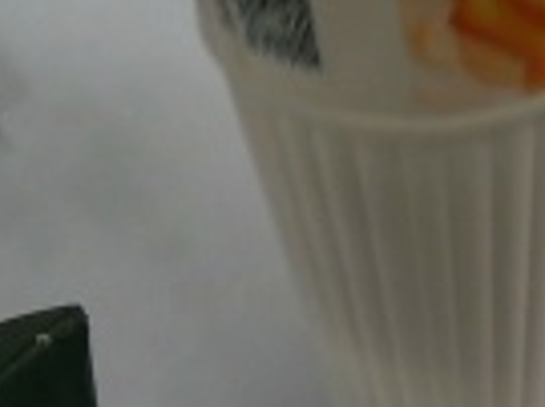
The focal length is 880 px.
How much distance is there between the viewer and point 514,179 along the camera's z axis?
4.02 inches

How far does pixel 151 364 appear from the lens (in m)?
0.212

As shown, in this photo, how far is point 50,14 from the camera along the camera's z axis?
30.8cm

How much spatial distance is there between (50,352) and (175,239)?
0.156 m

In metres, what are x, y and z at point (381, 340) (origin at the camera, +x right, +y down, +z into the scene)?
(0.016, 0.020, 0.130)

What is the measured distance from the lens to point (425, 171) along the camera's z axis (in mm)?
101

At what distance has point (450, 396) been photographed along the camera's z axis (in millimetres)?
137

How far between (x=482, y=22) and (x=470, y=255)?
0.117 ft

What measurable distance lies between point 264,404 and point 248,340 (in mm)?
18

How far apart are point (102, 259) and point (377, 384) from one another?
4.42 inches

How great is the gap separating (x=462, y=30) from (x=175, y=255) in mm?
155

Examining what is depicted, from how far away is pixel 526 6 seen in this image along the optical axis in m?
0.085

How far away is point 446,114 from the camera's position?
9.4 centimetres

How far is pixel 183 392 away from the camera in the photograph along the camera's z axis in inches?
8.07

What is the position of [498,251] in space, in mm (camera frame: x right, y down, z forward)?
(29, 6, 111)

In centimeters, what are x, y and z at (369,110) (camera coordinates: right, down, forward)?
(1.1, -1.0, 9.6)

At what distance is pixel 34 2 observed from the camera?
0.314 m
